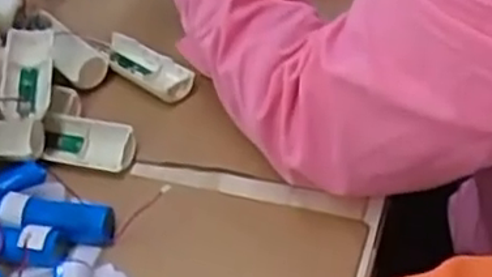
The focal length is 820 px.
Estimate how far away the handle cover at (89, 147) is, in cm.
55.8
